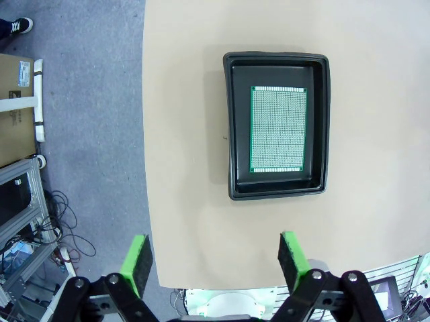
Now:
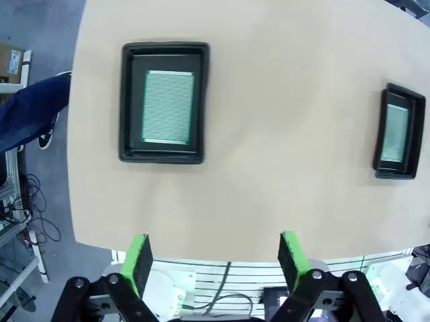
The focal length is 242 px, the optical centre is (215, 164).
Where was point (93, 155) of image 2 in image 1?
[184, 192]
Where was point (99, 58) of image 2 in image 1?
[181, 70]
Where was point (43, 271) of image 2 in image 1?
hidden
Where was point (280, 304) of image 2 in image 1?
hidden
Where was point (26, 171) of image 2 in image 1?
[51, 187]
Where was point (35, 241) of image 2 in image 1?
[67, 258]
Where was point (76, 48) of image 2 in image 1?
[145, 56]
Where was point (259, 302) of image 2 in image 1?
hidden
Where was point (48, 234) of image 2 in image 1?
[81, 250]
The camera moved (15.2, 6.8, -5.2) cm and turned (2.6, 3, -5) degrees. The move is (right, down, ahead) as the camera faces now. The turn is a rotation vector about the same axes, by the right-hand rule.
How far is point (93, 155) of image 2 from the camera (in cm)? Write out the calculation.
In image 1: (184, 192)
Lens distortion: too large to triangulate
Depth ≈ 39.9 cm
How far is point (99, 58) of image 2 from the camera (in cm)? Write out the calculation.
In image 1: (181, 70)
Lens distortion: too large to triangulate
Depth ≈ 36.0 cm
